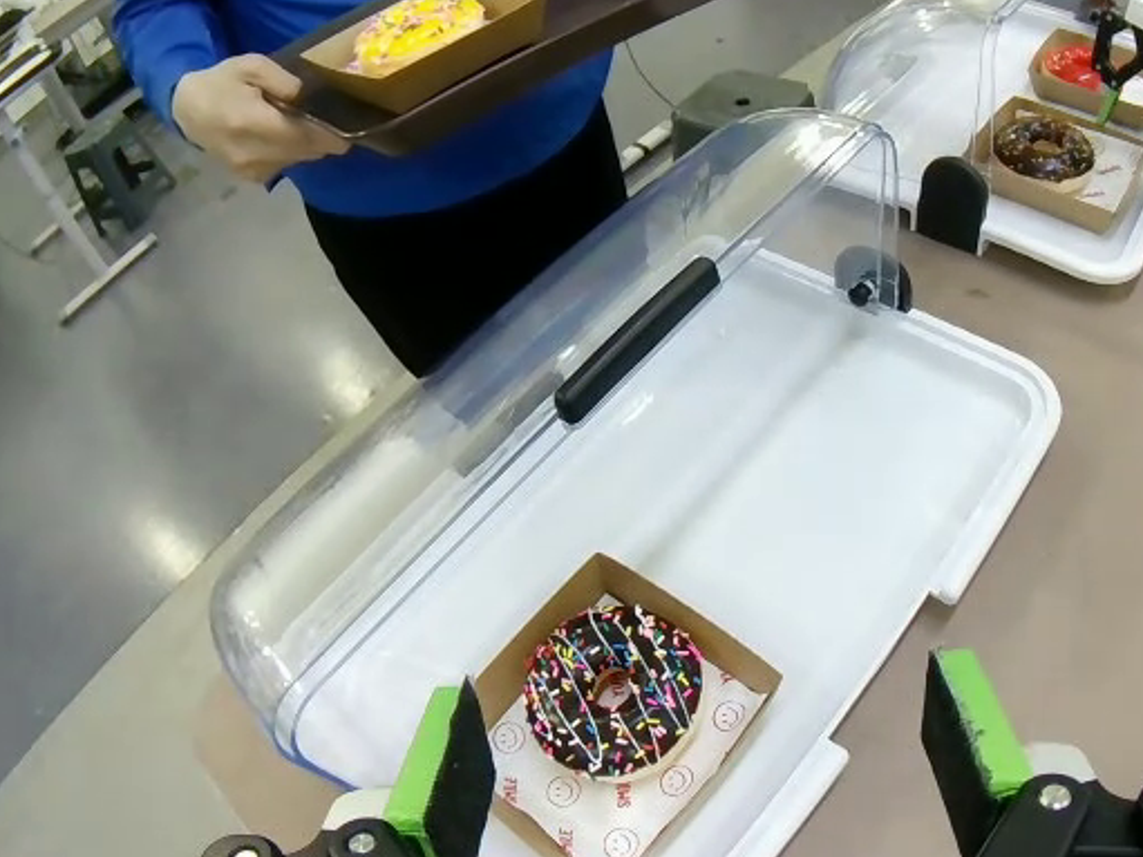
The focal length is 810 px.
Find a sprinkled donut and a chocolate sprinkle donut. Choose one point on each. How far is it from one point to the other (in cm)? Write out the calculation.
Sprinkled donut: pixel (602, 730), depth ≈ 38.1 cm
Chocolate sprinkle donut: pixel (1045, 148), depth ≈ 62.0 cm
Offset in the image plane ≈ 53.2 cm
Depth offset = 62.0 − 38.1 = 23.9 cm
Distance = √(offset in the image plane² + depth offset²) = √(53.2² + 23.9²) = 58.3 cm
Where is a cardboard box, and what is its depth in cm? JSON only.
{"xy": [602, 573], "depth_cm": 44.6}
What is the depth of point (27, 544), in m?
1.786
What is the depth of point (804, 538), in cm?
47.0
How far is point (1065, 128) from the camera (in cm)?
62.6
